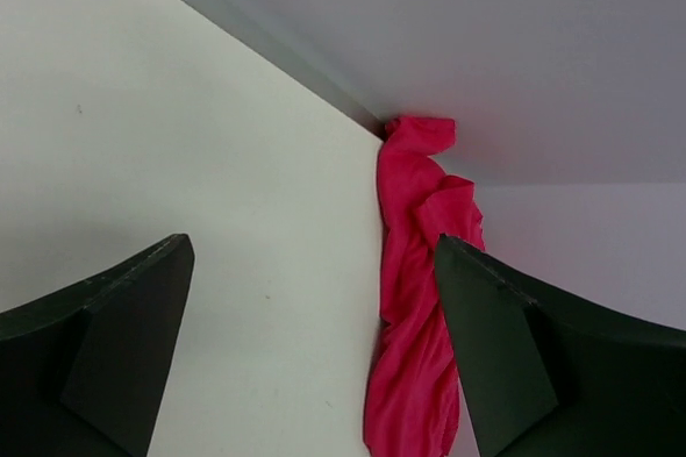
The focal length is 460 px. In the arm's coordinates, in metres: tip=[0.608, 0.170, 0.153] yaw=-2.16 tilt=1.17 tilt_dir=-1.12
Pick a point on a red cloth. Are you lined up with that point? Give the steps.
Red cloth: at (411, 426)
Where the gripper would land if lowered straight down: (104, 231)
Error right in the image ≈ 0.300 m
Error up in the image ≈ -0.200 m
Image right, in the arm's axes = (cos(yaw), sin(yaw)) = (cos(-2.16), sin(-2.16)) = (-0.556, -0.831)
Image up, in the arm's axes = (-sin(yaw), cos(yaw)) = (0.831, -0.556)
Move = error right · image right + error up · image up = 0.300 · (-0.556, -0.831) + (-0.200) · (0.831, -0.556) = (-0.333, -0.138) m
Goal = tip + move = (0.608, 0.170) + (-0.333, -0.138) = (0.275, 0.032) m
Length of the move = √((-0.333)² + (-0.138)²) = 0.360 m
Lined up (within 0.02 m)? 0.360 ≥ 0.02, so no
